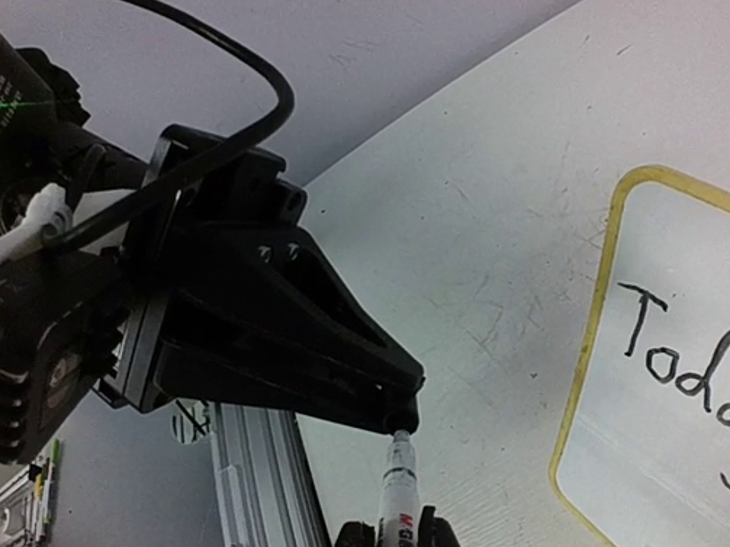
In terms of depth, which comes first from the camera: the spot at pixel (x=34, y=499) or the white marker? the white marker
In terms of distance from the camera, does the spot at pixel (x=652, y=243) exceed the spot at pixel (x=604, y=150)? no
